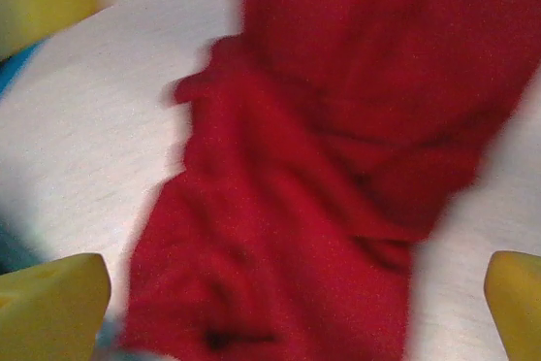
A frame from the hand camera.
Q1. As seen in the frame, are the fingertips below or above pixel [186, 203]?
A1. below

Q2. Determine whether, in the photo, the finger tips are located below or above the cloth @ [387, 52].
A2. below

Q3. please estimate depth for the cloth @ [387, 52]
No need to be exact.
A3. 343 mm

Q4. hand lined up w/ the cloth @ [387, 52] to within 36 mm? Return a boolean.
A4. false

